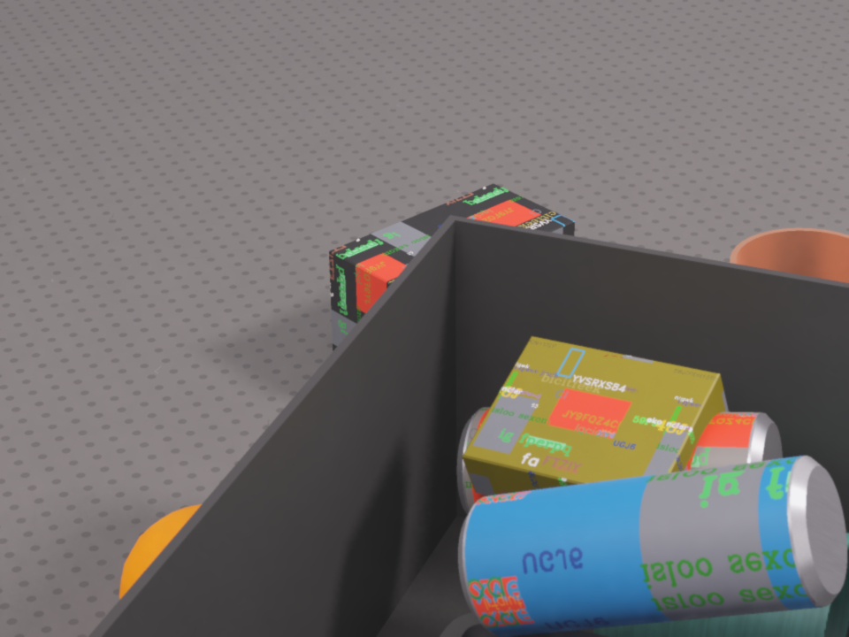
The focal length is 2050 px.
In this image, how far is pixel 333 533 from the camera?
0.88 metres

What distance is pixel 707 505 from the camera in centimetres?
71.4

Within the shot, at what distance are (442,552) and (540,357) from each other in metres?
0.15

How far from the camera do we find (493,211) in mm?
1180

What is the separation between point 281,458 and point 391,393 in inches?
4.52

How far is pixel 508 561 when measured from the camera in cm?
74.6

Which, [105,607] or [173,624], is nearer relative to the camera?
[173,624]

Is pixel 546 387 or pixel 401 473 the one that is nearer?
pixel 546 387

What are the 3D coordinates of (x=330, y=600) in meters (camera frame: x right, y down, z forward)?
(-0.041, 0.122, 0.887)

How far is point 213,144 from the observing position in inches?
56.38

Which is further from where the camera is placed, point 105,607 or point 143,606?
point 105,607

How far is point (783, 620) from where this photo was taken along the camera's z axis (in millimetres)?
854

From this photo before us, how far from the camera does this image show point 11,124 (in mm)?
1466

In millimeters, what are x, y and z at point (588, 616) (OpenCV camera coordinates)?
(59, 107, 742)

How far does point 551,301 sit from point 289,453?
0.620ft

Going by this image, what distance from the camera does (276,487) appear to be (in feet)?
2.65

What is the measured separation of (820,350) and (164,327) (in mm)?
444
